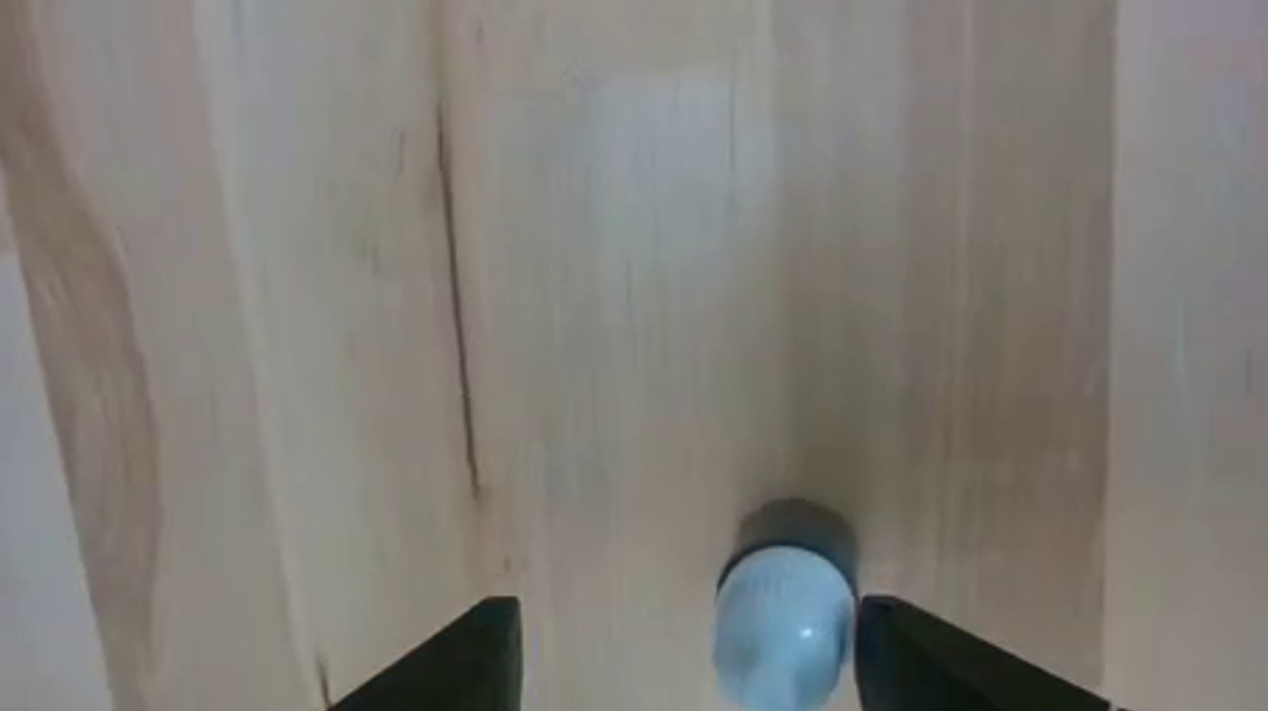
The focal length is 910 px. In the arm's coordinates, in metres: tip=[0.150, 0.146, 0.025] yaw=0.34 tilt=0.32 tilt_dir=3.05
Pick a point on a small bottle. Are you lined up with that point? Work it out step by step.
Small bottle: pixel (787, 634)
Going straight down, the gripper lands at: (711, 650)
Error right in the picture ≈ 0.010 m
Error up in the picture ≈ 0.003 m
Picture right, in the arm's axes = (cos(yaw), sin(yaw)) = (cos(0.34), sin(0.34)) = (0.943, 0.333)
Picture up, in the arm's axes = (-sin(yaw), cos(yaw)) = (-0.333, 0.943)
Move = error right · picture right + error up · picture up = 0.010 · (0.943, 0.333) + 0.003 · (-0.333, 0.943) = (0.008, 0.006) m
New position = tip + move = (0.150, 0.146) + (0.008, 0.006) = (0.158, 0.152) m
Length of the move = √(0.008² + 0.006²) = 0.010 m
Lined up (within 0.02 m)? 0.010 < 0.02, so yes
